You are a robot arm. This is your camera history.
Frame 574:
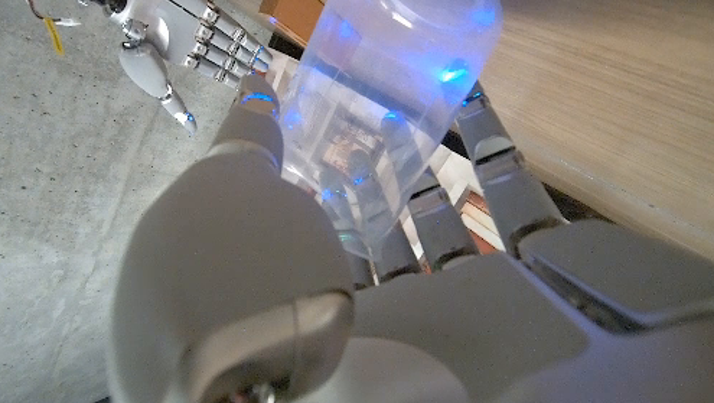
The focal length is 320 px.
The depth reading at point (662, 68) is 6 inches.
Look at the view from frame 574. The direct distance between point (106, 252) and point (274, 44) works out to 31 inches.
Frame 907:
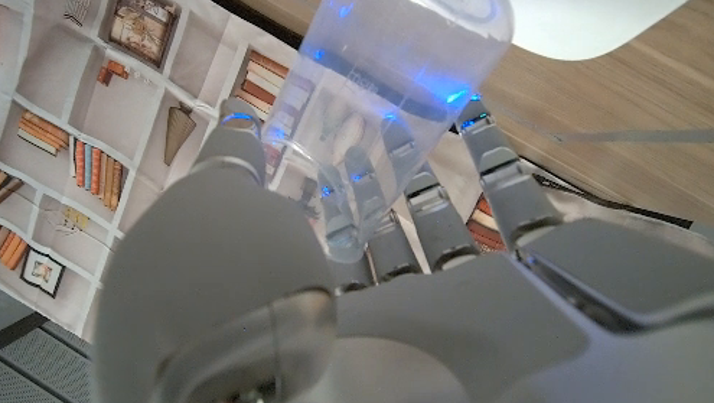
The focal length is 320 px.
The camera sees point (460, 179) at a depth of 25 inches.
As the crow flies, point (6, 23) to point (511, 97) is 41 inches.
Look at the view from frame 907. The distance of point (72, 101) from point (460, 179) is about 34 inches.
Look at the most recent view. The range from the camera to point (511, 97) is 15 inches.
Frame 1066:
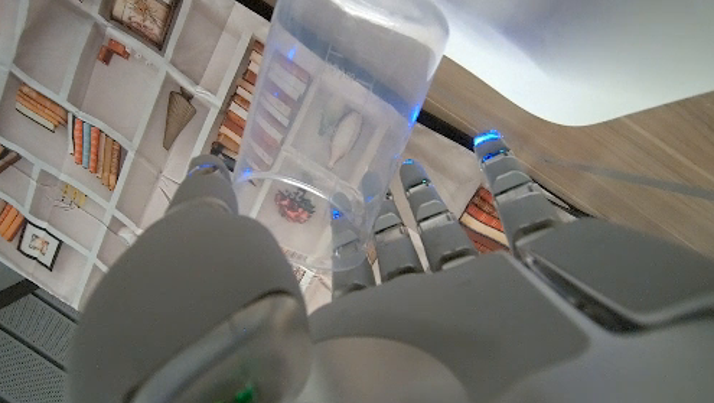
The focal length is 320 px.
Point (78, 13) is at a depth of 25 inches.
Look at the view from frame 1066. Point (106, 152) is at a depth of 28 inches.
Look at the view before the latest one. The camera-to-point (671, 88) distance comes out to 9 inches.
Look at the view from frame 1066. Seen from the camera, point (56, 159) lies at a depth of 27 inches.
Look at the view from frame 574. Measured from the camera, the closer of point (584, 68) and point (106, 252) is point (584, 68).
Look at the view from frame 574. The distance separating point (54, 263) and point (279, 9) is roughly 39 inches.
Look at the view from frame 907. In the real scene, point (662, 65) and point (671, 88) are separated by 1 inch, point to point.
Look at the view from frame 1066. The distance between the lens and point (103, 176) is 28 inches.
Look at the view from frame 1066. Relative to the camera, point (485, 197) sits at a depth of 27 inches.
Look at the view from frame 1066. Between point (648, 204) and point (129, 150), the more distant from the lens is point (129, 150).
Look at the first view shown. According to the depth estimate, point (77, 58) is 24 inches from the camera.
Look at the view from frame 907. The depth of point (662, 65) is 8 inches.
